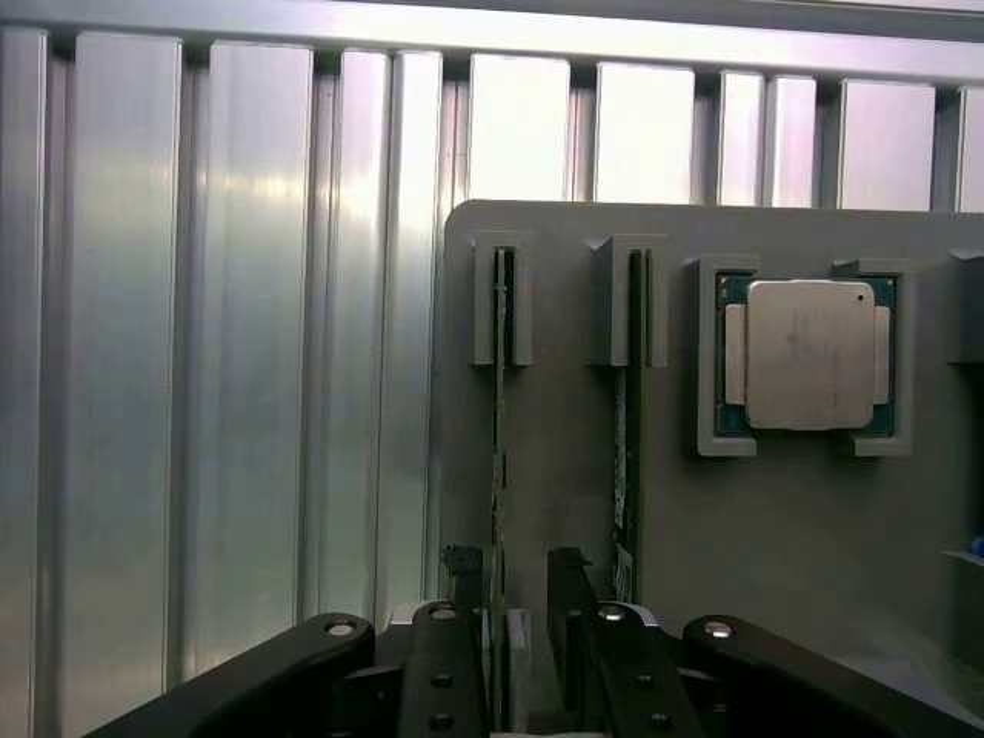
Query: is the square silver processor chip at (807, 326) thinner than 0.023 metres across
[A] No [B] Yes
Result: A
